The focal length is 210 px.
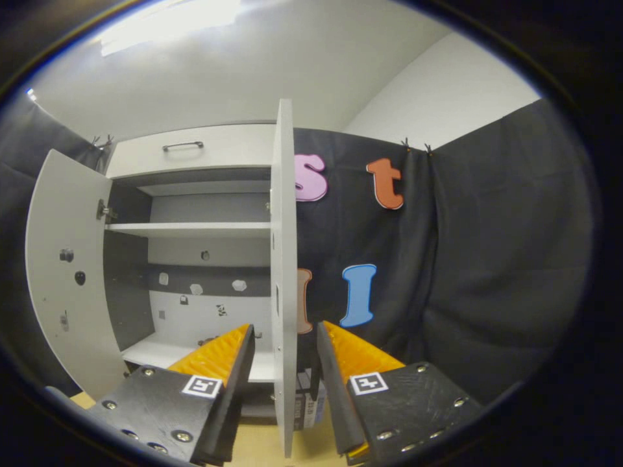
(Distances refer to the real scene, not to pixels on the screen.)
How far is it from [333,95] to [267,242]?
2170 mm

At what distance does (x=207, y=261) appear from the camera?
671 mm

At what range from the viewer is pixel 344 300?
824mm

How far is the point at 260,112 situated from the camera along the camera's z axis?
1.995 meters

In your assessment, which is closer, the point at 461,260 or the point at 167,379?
the point at 167,379

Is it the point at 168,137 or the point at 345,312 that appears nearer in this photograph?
the point at 168,137

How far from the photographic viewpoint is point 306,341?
77.9cm

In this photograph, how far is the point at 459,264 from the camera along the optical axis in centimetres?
75.6

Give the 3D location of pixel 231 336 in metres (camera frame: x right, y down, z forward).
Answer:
(-0.051, 0.079, 0.115)

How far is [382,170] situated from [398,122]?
103.2 cm

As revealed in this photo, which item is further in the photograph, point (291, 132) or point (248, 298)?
point (248, 298)

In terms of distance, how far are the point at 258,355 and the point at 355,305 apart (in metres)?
0.463

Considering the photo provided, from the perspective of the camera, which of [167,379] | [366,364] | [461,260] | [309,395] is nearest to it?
[167,379]

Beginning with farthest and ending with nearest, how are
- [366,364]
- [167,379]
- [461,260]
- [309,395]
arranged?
1. [461,260]
2. [309,395]
3. [366,364]
4. [167,379]

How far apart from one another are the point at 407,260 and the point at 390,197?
1.075 ft

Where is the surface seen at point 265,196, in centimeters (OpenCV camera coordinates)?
(-16.7, -15.6, 73.5)

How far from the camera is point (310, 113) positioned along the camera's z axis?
2188 mm

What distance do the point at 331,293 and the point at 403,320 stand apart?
43.3 centimetres

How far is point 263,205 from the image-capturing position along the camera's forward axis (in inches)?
28.69

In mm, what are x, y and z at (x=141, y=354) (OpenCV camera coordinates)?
(-512, 433, 374)

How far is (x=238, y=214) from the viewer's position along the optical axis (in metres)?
0.705

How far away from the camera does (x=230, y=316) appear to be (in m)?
0.655

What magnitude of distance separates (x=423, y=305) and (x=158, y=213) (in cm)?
128.0
